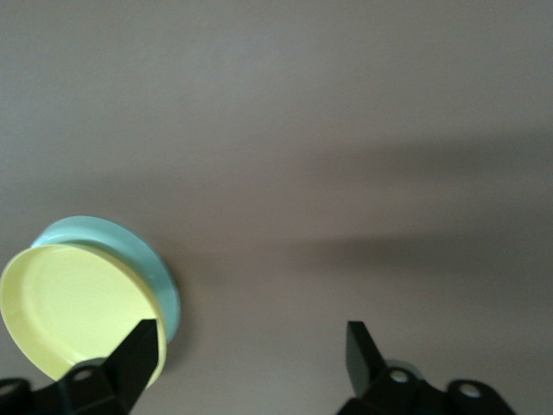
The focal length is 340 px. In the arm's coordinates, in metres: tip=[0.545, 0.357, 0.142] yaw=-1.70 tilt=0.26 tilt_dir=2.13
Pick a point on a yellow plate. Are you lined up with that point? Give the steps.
Yellow plate: at (72, 300)
Spot straight below the gripper: (298, 229)
Offset right in the picture ≈ -0.243 m
Offset up in the picture ≈ -0.089 m
Picture right, in the arm's axes = (cos(yaw), sin(yaw)) = (cos(-1.70), sin(-1.70)) = (-0.129, -0.992)
Picture up, in the arm's axes = (-sin(yaw), cos(yaw)) = (0.992, -0.129)
Move = offset right × picture right + offset up × picture up = -0.243 × (-0.129, -0.992) + (-0.089) × (0.992, -0.129) = (-0.057, 0.253) m
New position = tip + move = (0.545, 0.357) + (-0.057, 0.253) = (0.488, 0.610) m
Distance to move = √((-0.057)² + 0.253²) = 0.259 m
Lined up (within 0.02 m)? 0.259 ≥ 0.02, so no
